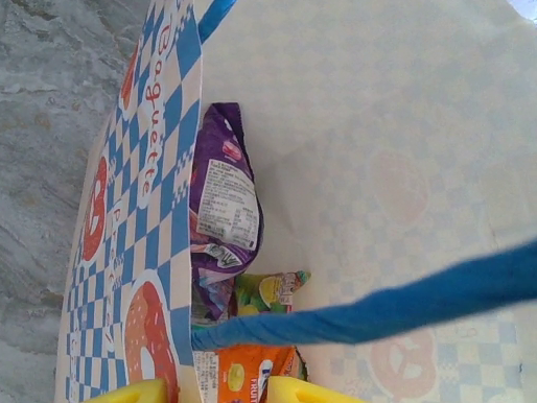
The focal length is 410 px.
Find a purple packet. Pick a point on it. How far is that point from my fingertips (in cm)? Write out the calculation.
Where the fingertips would meet: at (215, 399), depth: about 9.3 cm
Purple packet: at (224, 215), depth: about 30.3 cm
Forward = object depth - fingertip depth = 30.3 - 9.3 = 21.0 cm
Right of the fingertips: about 0.9 cm
Down from the fingertips: about -5.7 cm
Straight-line distance = sqrt(forward^2 + right^2 + down^2) = sqrt(21.0^2 + 0.9^2 + (-5.7)^2) = 21.8 cm
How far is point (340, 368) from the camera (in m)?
0.312
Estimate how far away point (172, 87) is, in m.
0.110
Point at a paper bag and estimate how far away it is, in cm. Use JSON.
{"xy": [391, 111], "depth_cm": 25.7}
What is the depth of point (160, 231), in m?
0.109
